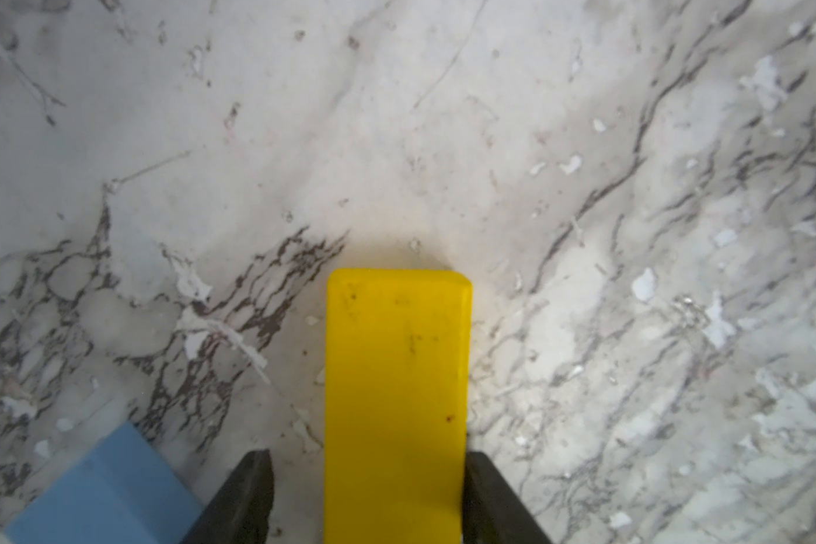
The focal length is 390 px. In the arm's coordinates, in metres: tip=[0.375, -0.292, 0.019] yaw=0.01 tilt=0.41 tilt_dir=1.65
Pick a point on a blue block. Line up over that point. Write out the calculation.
Blue block: pixel (97, 534)
Spot straight below the gripper: (361, 468)
Offset right in the picture ≈ -0.058 m
Offset up in the picture ≈ -0.009 m
Picture right, in the arm's axes = (cos(yaw), sin(yaw)) = (cos(0.01), sin(0.01)) = (1.000, 0.010)
Picture up, in the arm's axes = (-sin(yaw), cos(yaw)) = (-0.010, 1.000)
Move = offset right × picture right + offset up × picture up = -0.058 × (1.000, 0.010) + (-0.009) × (-0.010, 1.000) = (-0.058, -0.010) m
Target = tip + move = (0.375, -0.292) + (-0.058, -0.010) = (0.317, -0.302) m
Length of the move = √((-0.058)² + (-0.010)²) = 0.059 m
Lined up to begin with (within 0.02 m)? 0.059 ≥ 0.02, so no
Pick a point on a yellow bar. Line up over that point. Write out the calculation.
Yellow bar: pixel (397, 327)
Spot straight below the gripper: (361, 468)
Offset right in the picture ≈ 0.008 m
Offset up in the picture ≈ 0.036 m
Picture right, in the arm's axes = (cos(yaw), sin(yaw)) = (cos(0.01), sin(0.01)) = (1.000, 0.010)
Picture up, in the arm's axes = (-sin(yaw), cos(yaw)) = (-0.010, 1.000)
Move = offset right × picture right + offset up × picture up = 0.008 × (1.000, 0.010) + 0.036 × (-0.010, 1.000) = (0.008, 0.036) m
Target = tip + move = (0.375, -0.292) + (0.008, 0.036) = (0.383, -0.256) m
Length of the move = √(0.008² + 0.036²) = 0.037 m
Lined up to begin with (within 0.02 m)? 0.037 ≥ 0.02, so no
